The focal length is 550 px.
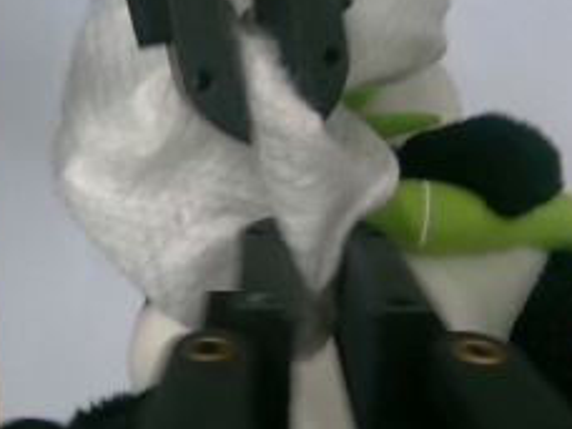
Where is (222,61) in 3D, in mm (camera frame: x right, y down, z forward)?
(-13, -31, 109)

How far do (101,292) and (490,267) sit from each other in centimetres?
17.6

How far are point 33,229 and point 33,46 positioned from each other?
0.422 feet

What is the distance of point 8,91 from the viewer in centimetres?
31.0

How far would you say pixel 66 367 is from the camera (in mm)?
233

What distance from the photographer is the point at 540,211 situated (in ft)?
0.47

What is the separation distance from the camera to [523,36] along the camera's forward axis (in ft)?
1.04

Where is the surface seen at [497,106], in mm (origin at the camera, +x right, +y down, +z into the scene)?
(111, -57, 293)

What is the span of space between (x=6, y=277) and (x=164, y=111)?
18.0 cm

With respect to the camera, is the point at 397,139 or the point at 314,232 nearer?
the point at 314,232

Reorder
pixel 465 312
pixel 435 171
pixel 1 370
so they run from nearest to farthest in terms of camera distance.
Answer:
pixel 465 312
pixel 435 171
pixel 1 370

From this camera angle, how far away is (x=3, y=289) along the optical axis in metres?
0.25

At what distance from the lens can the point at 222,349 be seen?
0.220ft

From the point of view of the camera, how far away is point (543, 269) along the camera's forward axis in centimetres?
13.9

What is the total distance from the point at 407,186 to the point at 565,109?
0.19m

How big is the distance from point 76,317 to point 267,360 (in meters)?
0.20

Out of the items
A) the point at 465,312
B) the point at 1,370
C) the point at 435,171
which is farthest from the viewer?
the point at 1,370

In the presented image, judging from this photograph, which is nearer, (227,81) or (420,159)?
(227,81)

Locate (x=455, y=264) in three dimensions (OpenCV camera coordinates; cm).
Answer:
(4.4, 1.3, 14.4)

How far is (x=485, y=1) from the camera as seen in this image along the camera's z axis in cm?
33.1

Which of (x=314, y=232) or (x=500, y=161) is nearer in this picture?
(x=314, y=232)

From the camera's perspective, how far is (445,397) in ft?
0.20

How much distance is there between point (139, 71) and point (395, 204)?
0.231 feet
